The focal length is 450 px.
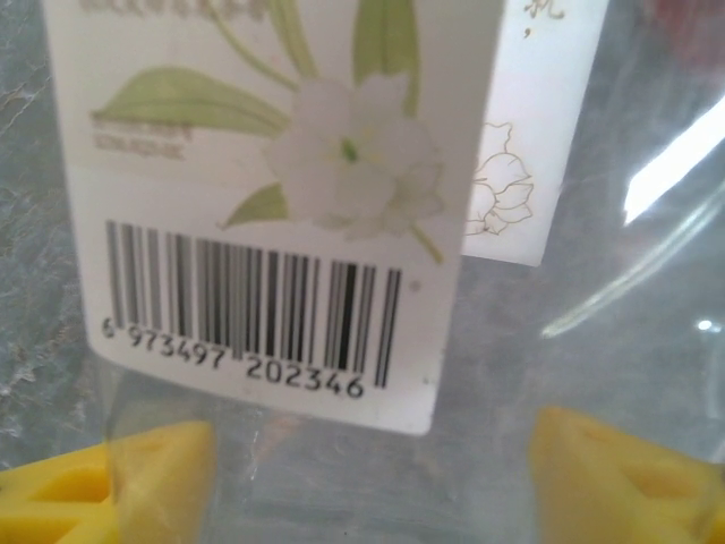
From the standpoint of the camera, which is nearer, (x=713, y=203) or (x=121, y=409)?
(x=713, y=203)

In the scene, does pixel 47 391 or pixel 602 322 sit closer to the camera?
pixel 602 322

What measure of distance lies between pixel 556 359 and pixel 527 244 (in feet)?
0.160

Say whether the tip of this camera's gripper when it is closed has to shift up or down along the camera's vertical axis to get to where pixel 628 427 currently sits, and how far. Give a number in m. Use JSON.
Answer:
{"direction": "down", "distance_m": 0.026}

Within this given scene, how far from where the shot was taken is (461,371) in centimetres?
18.3

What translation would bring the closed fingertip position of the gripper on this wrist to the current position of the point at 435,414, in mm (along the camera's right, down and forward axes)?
(31, 23, 89)

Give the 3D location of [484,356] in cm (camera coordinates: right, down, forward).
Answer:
(5.2, 3.4, 18.3)

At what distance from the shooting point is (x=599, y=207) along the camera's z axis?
18.5cm

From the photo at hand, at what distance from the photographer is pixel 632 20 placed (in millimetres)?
193

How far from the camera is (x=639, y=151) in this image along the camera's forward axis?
18.6 centimetres

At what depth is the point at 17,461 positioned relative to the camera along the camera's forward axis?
199mm

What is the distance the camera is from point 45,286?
8.18 inches

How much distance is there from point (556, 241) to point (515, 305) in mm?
32

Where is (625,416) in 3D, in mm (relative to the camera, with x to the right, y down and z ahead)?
(106, 57, 175)

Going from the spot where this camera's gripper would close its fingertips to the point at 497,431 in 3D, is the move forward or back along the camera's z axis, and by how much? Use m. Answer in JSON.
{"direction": "forward", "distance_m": 0.086}

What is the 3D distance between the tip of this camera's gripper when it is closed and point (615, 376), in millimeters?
132

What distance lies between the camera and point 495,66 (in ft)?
0.641

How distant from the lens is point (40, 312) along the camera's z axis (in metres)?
0.207

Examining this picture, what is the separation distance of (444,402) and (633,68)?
0.539ft

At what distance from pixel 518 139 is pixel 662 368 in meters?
0.110

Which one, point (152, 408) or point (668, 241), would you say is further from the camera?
point (152, 408)

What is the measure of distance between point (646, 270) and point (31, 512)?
0.205 meters

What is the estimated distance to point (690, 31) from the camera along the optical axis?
18.9 cm

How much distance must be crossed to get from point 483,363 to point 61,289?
0.636 feet

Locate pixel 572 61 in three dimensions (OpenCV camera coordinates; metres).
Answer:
(0.094, -0.092, 0.193)
